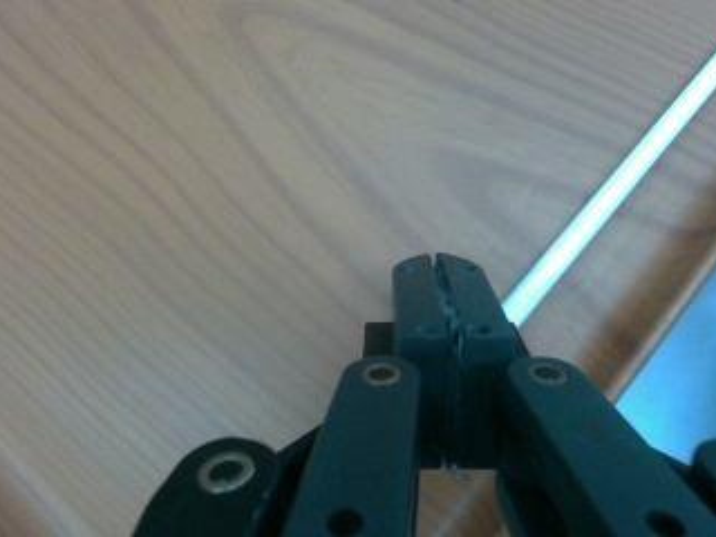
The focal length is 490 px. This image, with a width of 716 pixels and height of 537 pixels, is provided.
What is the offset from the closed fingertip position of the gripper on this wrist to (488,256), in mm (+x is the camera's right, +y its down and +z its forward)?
(14, -9, 2)

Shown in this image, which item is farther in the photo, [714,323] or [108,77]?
[108,77]

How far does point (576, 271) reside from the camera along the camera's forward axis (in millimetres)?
108

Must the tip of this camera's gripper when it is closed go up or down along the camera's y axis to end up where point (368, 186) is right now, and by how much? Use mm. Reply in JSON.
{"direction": "up", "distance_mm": 27}

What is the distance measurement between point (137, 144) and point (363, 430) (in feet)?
0.385

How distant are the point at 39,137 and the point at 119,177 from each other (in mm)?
32

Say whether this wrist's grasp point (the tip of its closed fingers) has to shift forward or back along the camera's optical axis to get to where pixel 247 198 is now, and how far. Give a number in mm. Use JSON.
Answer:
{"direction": "forward", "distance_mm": 20}

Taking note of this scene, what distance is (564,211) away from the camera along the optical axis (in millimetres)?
111

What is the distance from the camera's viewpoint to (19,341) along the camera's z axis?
0.141 meters

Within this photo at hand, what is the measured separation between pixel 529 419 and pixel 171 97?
0.130m

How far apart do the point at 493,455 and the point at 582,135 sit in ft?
0.258

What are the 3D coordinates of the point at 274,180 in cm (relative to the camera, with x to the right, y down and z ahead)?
(-2.2, -2.3, 13.0)

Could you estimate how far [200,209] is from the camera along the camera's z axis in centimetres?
13.4

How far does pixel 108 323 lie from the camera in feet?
0.444

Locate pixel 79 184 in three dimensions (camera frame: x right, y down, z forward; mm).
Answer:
(-80, -24, 145)

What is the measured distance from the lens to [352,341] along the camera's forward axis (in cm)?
11.8

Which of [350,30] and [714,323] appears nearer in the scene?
[714,323]

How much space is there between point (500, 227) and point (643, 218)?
0.105 feet

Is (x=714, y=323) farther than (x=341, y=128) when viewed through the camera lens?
No

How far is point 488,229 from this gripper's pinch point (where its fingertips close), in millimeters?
22

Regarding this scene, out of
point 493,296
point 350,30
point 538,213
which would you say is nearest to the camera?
point 493,296

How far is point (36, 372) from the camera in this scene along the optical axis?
0.138 meters

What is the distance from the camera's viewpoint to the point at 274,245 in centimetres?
12.7

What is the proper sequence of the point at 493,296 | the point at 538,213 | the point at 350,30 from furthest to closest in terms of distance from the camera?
1. the point at 350,30
2. the point at 538,213
3. the point at 493,296

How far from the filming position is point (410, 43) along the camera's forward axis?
127 millimetres

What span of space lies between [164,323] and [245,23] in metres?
0.087

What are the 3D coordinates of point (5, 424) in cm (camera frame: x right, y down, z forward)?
(-9.5, 4.2, 13.9)
